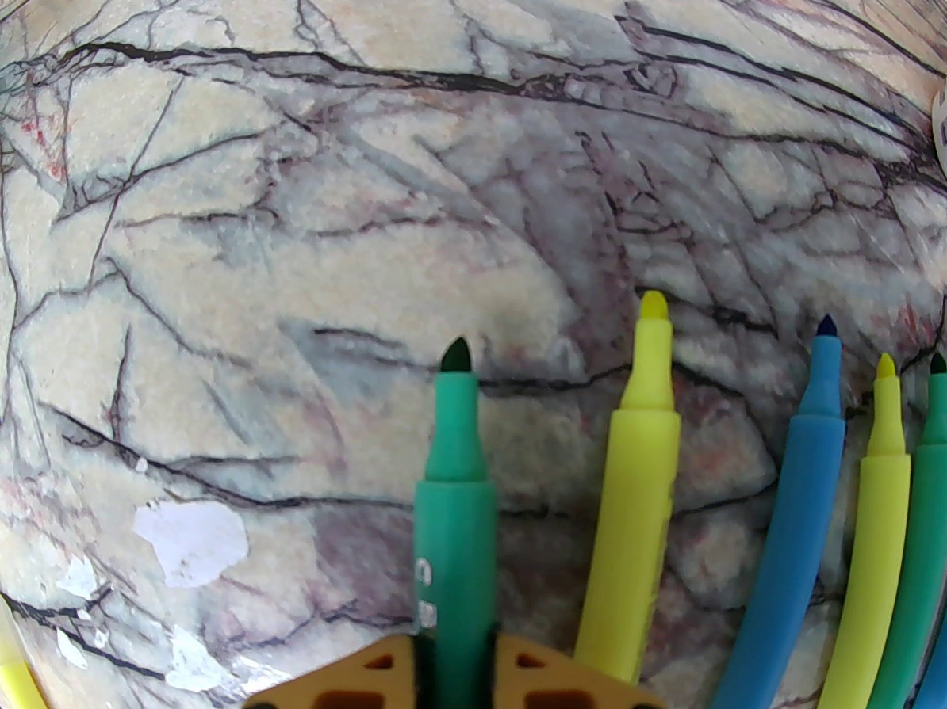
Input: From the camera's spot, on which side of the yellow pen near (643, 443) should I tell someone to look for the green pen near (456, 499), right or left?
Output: left
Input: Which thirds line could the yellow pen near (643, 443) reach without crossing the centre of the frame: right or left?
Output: right
